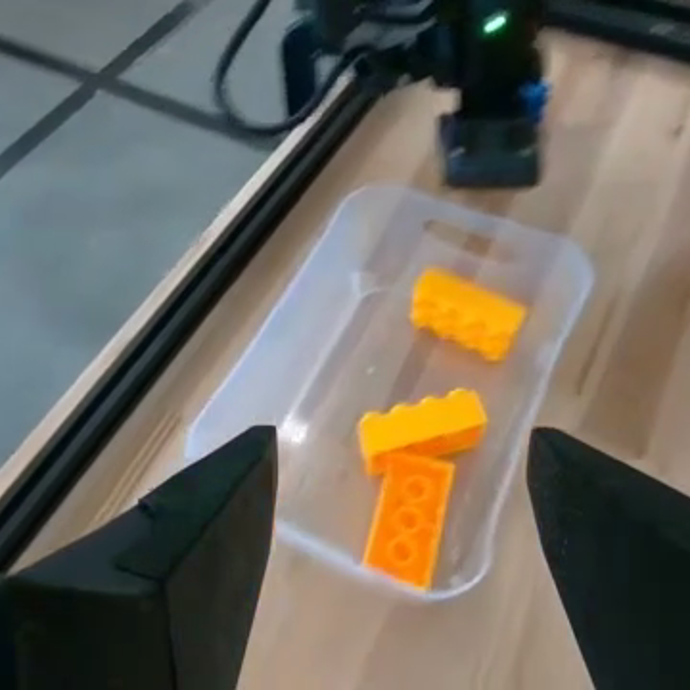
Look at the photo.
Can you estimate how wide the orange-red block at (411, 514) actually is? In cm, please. 3.3 centimetres
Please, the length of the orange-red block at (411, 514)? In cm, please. 6.1 centimetres
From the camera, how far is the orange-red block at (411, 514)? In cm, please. 31.2 centimetres
